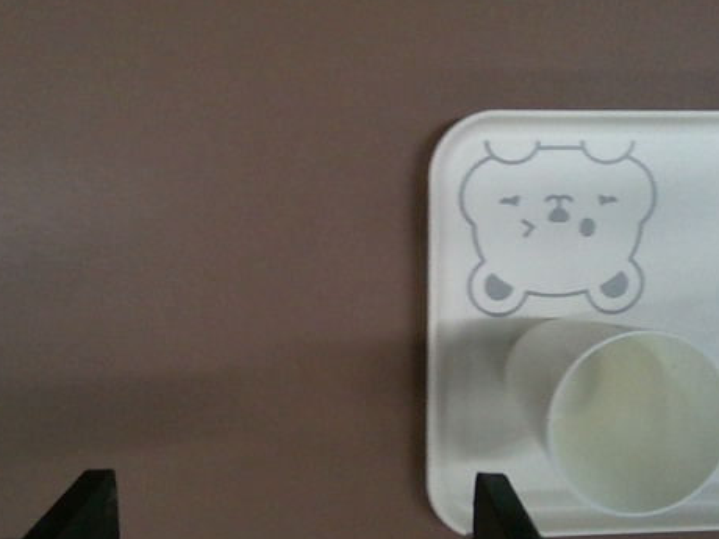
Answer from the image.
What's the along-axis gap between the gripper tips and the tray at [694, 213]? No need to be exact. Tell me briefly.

16 cm in the pointing direction.

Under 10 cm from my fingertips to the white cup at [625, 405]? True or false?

False.

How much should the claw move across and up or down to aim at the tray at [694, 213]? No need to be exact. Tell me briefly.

About 20 cm to the right and 8 cm up.

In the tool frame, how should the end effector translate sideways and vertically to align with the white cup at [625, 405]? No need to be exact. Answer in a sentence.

To center the white cup at [625, 405] on the tool axis, the gripper moves 17 cm to the right and 2 cm down.

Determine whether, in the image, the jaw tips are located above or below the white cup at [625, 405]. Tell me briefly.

In the image, the jaw tips are below the white cup at [625, 405].

